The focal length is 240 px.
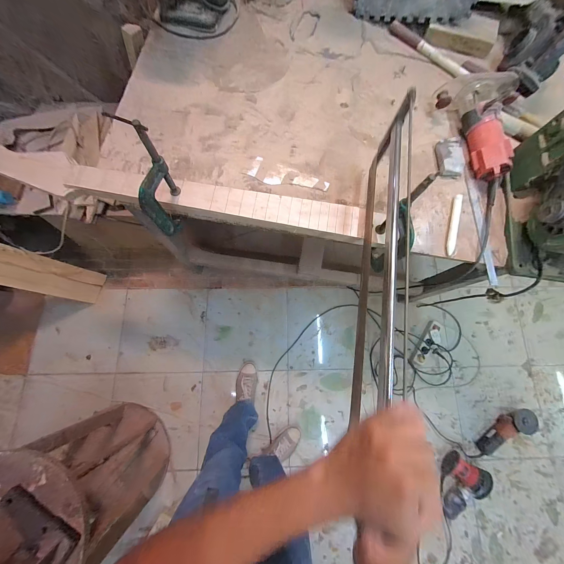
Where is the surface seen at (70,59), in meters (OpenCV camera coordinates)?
(-0.857, -0.901, 0.980)

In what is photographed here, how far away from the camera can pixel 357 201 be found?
571 millimetres

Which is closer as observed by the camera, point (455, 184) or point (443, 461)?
point (455, 184)

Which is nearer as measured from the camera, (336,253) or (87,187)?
(87,187)

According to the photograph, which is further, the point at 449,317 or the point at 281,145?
the point at 449,317

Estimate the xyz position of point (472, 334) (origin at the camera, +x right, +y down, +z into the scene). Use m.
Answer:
(0.944, 0.262, 1.198)

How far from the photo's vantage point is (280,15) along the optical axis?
0.69m

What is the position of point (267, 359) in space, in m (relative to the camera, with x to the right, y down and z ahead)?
(-0.070, 0.367, 1.143)

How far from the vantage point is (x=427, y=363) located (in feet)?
3.78

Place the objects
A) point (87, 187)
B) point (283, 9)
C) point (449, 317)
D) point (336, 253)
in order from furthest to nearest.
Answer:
point (449, 317)
point (336, 253)
point (283, 9)
point (87, 187)

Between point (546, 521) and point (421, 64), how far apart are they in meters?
1.80

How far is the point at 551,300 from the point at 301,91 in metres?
1.57

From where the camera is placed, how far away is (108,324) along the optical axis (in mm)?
1155

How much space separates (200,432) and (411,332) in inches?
43.17

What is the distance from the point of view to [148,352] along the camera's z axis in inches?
45.29

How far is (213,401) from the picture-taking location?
1.10 meters

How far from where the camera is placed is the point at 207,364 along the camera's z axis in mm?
1140

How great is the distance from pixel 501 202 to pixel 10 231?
1.63 meters

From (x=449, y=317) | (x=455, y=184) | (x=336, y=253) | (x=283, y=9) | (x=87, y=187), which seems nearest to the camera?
(x=87, y=187)

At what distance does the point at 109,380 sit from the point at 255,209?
3.622 ft

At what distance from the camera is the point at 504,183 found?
1.869 ft

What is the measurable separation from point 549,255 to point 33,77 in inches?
71.19

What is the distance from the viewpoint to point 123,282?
47.35 inches
